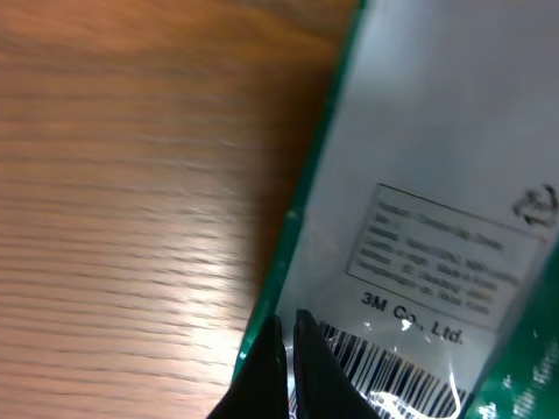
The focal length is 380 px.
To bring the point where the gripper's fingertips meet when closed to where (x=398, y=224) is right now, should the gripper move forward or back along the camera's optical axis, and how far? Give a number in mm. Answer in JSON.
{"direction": "back", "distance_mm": 18}

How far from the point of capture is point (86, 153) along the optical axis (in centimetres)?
9.7

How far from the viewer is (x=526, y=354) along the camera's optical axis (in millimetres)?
77

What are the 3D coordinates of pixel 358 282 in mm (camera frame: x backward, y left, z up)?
(-83, -17, -16)

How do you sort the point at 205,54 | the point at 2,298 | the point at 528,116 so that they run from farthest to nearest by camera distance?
the point at 2,298 > the point at 205,54 > the point at 528,116

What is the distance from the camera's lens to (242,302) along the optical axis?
10.1 centimetres

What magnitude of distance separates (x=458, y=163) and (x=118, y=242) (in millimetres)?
85

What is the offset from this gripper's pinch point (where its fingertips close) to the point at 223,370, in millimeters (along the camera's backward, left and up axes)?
(-12, 16, -11)

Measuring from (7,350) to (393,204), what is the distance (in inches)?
4.78

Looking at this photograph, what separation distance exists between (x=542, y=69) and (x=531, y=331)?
50mm

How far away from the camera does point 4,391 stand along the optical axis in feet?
0.389

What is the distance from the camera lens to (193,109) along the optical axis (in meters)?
0.091

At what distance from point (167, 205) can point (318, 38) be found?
2.16 inches

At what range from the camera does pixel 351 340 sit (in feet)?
0.286

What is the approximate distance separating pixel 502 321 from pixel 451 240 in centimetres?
2.0

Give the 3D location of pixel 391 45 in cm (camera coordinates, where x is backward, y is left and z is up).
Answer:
(-7.4, -2.2, 3.2)

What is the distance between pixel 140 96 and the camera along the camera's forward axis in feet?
0.303

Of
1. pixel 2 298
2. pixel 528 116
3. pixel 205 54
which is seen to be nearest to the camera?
pixel 528 116

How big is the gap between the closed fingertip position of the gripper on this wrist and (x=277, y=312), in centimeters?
0.9

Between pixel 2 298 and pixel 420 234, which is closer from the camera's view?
pixel 420 234

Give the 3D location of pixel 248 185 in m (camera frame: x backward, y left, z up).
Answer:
(-0.094, 0.008, 0.006)

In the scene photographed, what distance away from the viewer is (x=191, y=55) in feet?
0.291

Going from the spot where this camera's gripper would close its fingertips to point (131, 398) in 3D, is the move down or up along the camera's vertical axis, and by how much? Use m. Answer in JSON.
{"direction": "down", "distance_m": 0.023}

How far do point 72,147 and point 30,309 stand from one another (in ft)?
0.168

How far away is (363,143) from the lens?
7.9 cm

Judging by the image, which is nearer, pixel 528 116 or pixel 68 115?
pixel 528 116
